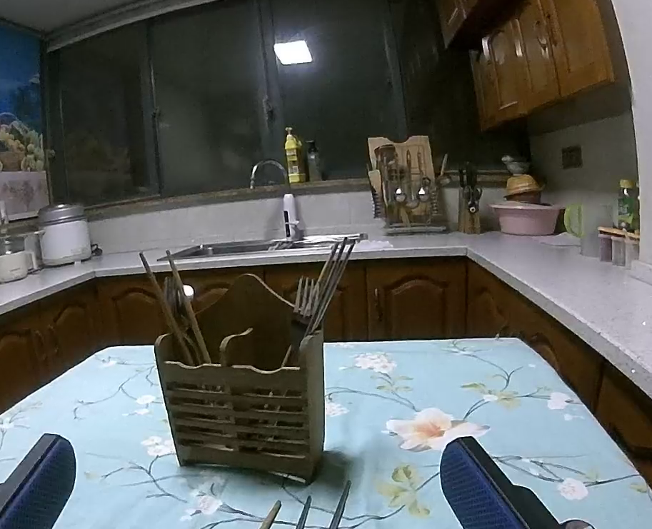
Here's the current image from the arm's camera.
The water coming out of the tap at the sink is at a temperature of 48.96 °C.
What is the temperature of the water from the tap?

The water from the tap is at 48.96 °C.

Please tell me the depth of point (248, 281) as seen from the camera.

42.7 centimetres

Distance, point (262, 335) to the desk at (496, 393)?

31.4 centimetres

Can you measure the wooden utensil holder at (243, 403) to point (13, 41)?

262.4 centimetres

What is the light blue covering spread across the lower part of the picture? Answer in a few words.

A floral tablecloth

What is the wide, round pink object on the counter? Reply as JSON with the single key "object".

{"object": "plastic basin"}

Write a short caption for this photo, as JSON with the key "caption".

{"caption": "A kitchen at night with wooden cabinets, a pale countertop and a slatted holder of utensils on a table"}

